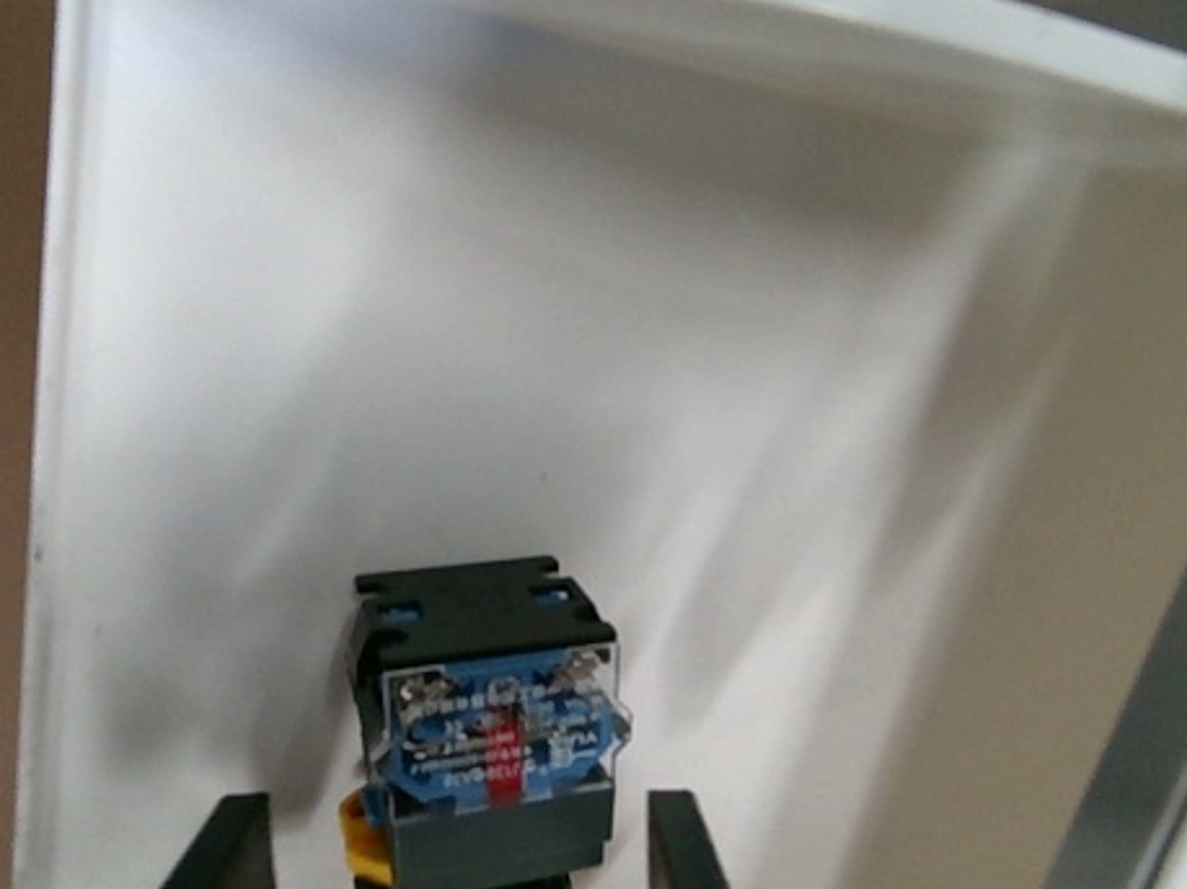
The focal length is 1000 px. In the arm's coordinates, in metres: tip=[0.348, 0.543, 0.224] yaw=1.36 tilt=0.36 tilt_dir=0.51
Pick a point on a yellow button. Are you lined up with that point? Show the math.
Yellow button: at (484, 830)
Going straight down, the gripper lands at: (457, 835)
Offset right in the picture ≈ 0.002 m
Offset up in the picture ≈ 0.009 m
Picture right, in the arm's axes = (cos(yaw), sin(yaw)) = (cos(1.36), sin(1.36)) = (0.209, 0.978)
Picture up, in the arm's axes = (-sin(yaw), cos(yaw)) = (-0.978, 0.209)
Move = offset right * picture right + offset up * picture up = 0.002 * (0.209, 0.978) + 0.009 * (-0.978, 0.209) = (-0.008, 0.004) m
New position = tip + move = (0.348, 0.543) + (-0.008, 0.004) = (0.340, 0.547) m
Distance to move = sqrt((-0.008)^2 + 0.004^2) = 0.009 m
Lined up (within 0.02 m)? 0.009 < 0.02, so yes
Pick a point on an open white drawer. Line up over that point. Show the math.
Open white drawer: at (210, 236)
Going straight down, the gripper lands at: (457, 835)
Offset right in the picture ≈ -0.028 m
Offset up in the picture ≈ 0.095 m
Picture right, in the arm's axes = (cos(yaw), sin(yaw)) = (cos(1.36), sin(1.36)) = (0.209, 0.978)
Picture up, in the arm's axes = (-sin(yaw), cos(yaw)) = (-0.978, 0.209)
Move = offset right * picture right + offset up * picture up = -0.028 * (0.209, 0.978) + 0.095 * (-0.978, 0.209) = (-0.099, -0.008) m
New position = tip + move = (0.348, 0.543) + (-0.099, -0.008) = (0.249, 0.535) m
Distance to move = sqrt((-0.099)^2 + (-0.008)^2) = 0.099 m
Lined up to begin with (within 0.02 m)? 0.099 >= 0.02, so no
